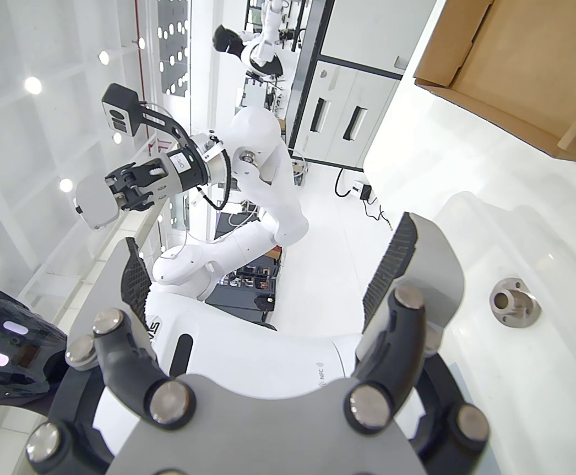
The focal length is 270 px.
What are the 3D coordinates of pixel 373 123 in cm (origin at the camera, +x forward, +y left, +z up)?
(95.3, -30.5, 41.9)

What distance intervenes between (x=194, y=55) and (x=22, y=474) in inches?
326.54

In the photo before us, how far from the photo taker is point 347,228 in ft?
9.614

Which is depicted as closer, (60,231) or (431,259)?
(431,259)

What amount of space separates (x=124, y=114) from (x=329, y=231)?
10.554ft

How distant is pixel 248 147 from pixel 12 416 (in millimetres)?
6095

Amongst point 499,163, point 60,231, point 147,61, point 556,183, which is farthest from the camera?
point 147,61

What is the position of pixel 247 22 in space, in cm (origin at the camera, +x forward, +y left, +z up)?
(529.7, 88.8, 462.4)

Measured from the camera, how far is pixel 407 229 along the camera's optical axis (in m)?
0.103

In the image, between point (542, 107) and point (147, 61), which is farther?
point (147, 61)

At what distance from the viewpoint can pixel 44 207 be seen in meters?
4.202

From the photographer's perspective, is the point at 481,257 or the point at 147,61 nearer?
the point at 481,257

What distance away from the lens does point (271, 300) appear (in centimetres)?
567.9

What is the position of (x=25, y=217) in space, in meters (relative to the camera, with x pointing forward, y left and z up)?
(3.885, 4.228, 0.314)

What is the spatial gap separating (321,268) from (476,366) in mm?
3172

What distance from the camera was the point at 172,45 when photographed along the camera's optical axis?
5575 mm

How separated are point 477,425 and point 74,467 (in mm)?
91

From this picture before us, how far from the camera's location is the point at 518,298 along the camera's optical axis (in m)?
0.287

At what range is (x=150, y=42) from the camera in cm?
541.7

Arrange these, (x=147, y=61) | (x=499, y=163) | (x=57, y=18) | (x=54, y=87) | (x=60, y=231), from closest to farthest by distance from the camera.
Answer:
(x=499, y=163)
(x=57, y=18)
(x=54, y=87)
(x=60, y=231)
(x=147, y=61)

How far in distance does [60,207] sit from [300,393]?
5900mm

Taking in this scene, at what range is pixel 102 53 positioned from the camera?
4.527 meters

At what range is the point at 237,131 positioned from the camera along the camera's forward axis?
14.04 inches
